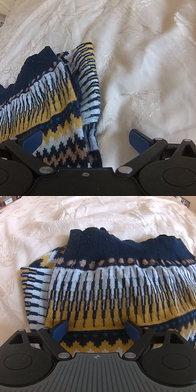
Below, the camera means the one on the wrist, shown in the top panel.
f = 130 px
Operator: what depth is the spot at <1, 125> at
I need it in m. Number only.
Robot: 0.262
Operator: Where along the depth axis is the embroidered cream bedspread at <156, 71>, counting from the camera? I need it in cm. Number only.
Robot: 15.9
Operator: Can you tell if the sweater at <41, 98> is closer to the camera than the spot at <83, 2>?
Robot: yes
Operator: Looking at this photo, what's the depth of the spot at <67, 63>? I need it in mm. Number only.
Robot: 250
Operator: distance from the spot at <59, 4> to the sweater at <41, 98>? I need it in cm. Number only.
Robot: 37.1
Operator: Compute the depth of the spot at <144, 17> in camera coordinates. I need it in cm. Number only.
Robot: 19.1
